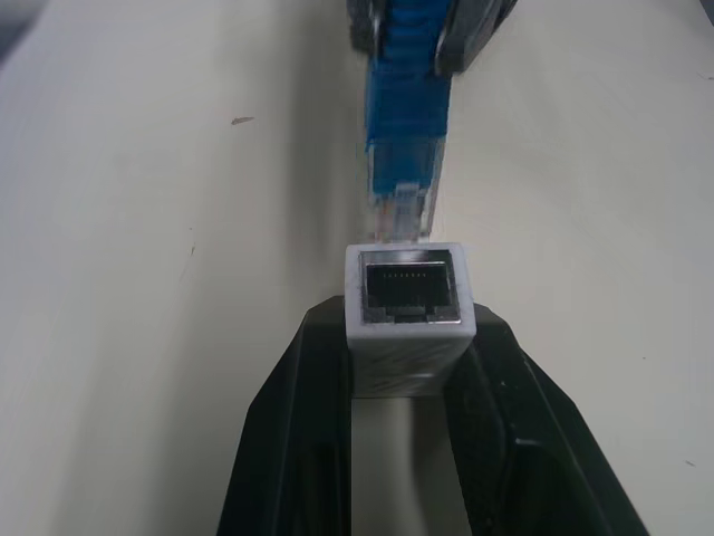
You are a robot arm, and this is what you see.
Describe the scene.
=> Two black gripper fingers at the bottom hold a small white block with a metal-lined socket facing the camera. Just beyond it is a blue cable plug with a clear tip, held between dark jaws at the top. The background is a pale surface with a few small marks and soft shadows.
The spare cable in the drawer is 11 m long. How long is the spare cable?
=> The spare cable is 11 m long.
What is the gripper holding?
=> A white coupler with a network-style socket.
From the white coupler at (406, 302), how far is point (208, 242), in m?
=> 0.060
